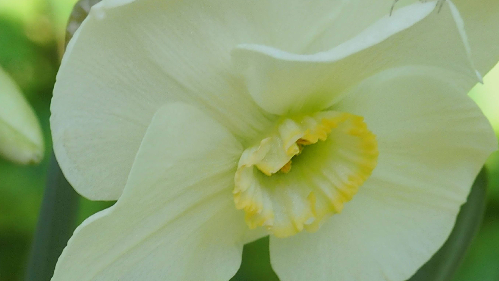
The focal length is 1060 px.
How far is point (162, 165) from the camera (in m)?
0.171
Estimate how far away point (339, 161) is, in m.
0.190
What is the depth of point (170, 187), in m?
0.177
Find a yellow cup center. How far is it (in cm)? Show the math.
Location: (303, 172)
Endpoints: (244, 210), (369, 130)
Size in pixels = sqrt((369 - 244)^2 + (210 - 130)^2) = 148 px
Physical size ≈ 2.6 cm
Distance = focal length * physical size / size in pixels = 1060 * 2.6 / 148 = 18.6 cm
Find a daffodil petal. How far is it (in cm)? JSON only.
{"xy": [175, 59], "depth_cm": 17.3}
